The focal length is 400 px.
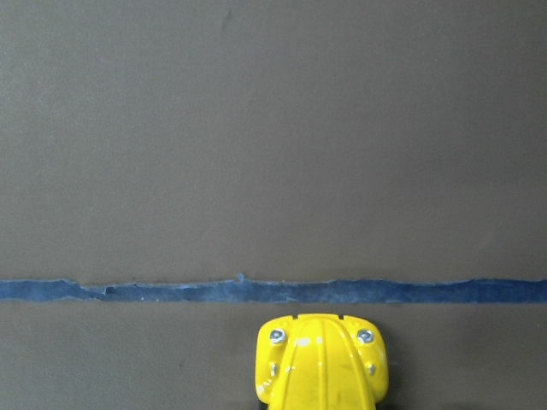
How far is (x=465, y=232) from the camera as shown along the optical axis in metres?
0.157

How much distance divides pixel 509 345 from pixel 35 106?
215mm

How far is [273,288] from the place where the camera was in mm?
161

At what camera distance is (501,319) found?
158mm

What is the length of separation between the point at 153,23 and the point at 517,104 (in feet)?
0.483

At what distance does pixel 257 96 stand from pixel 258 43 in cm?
2.1

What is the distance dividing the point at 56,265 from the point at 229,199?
7.7 cm

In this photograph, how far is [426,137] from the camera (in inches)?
6.16

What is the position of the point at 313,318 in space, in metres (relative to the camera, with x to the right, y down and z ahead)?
(0.015, 0.042, 0.150)

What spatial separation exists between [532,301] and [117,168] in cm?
17.5

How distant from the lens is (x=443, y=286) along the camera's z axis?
15.8 cm

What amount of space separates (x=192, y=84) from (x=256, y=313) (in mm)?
96

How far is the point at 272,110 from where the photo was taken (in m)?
0.158

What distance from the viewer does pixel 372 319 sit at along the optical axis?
6.30 inches

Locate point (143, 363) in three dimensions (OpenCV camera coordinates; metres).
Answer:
(-0.054, 0.065, 0.164)

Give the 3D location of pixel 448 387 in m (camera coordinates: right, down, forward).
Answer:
(0.070, 0.073, 0.160)

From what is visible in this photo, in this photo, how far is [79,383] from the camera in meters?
0.166

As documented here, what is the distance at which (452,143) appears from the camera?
15.6 centimetres
